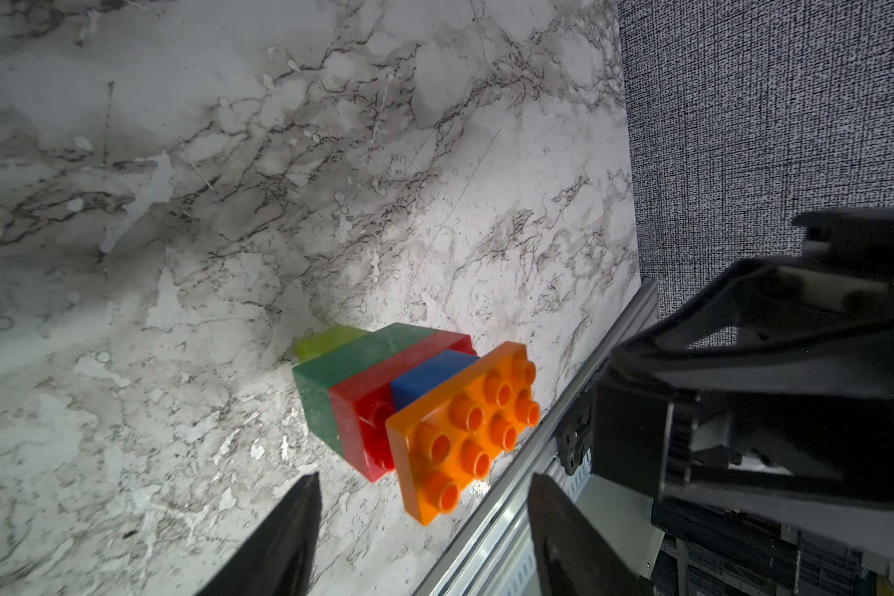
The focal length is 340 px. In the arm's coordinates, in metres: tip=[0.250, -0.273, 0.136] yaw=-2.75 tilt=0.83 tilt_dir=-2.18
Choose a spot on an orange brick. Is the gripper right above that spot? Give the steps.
Orange brick: at (465, 435)
Going straight down, the gripper lands at: (402, 477)
Gap right in the picture ≈ 0.021 m
Gap up in the picture ≈ 0.008 m
Picture right, in the arm's axes = (cos(yaw), sin(yaw)) = (cos(-2.75), sin(-2.75)) = (-0.924, -0.382)
Picture up, in the arm's axes = (-sin(yaw), cos(yaw)) = (0.382, -0.924)
Move = gap right × picture right + gap up × picture up = 0.021 × (-0.924, -0.382) + 0.008 × (0.382, -0.924) = (-0.016, -0.015) m
New position = tip + move = (0.250, -0.273) + (-0.016, -0.015) = (0.234, -0.288) m
Distance to move = √((-0.016)² + (-0.015)²) = 0.022 m
Lined up (within 0.02 m)? 0.022 ≥ 0.02, so no
